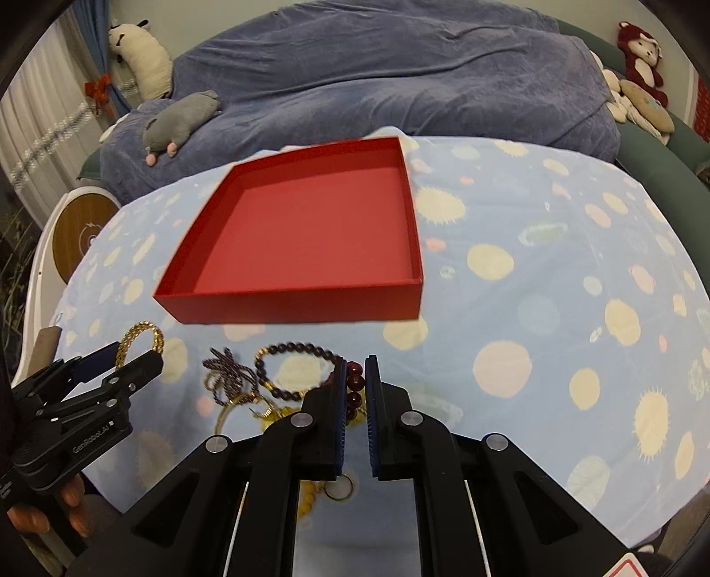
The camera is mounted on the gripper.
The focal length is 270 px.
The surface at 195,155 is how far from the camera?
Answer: 81.2cm
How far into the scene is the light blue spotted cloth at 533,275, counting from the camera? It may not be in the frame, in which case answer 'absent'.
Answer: 21.9cm
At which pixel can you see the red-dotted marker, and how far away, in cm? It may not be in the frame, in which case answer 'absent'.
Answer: absent
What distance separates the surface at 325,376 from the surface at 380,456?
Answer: 14.3cm
